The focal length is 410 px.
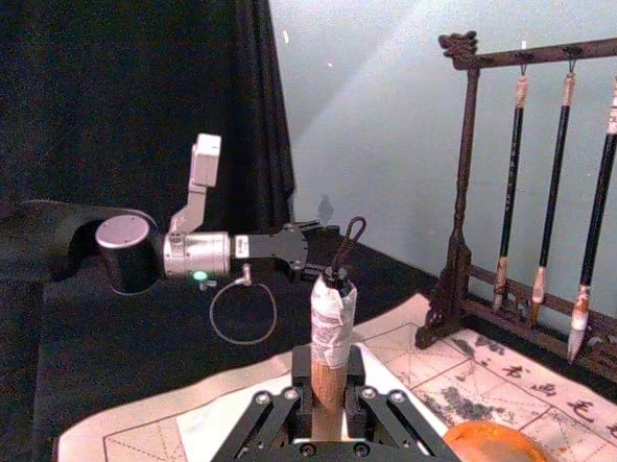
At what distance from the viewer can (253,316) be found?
24.60 inches

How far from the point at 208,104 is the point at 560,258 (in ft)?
2.709

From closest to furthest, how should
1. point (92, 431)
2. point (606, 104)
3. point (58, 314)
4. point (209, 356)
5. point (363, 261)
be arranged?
point (92, 431), point (606, 104), point (209, 356), point (58, 314), point (363, 261)

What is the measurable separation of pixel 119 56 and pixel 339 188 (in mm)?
564

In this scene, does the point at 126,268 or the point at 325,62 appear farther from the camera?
the point at 325,62

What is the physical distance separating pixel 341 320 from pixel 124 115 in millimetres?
944

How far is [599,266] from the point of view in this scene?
1.602 ft

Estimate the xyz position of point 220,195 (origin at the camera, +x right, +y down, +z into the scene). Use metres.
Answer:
(-0.230, -0.093, 1.078)

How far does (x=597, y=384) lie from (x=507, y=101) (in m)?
0.357

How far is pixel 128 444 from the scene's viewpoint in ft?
1.293

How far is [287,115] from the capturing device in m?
1.069

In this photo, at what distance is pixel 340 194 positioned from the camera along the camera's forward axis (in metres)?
0.935

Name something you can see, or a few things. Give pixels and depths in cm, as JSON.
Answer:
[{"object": "brush", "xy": [332, 325], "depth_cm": 12.5}]

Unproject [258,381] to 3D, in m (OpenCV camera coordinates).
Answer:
(-0.058, 0.174, 0.476)

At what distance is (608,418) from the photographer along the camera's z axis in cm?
39.4

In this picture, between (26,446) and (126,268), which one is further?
(26,446)

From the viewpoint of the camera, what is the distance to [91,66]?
86.4cm

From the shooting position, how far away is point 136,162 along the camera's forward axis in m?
0.951
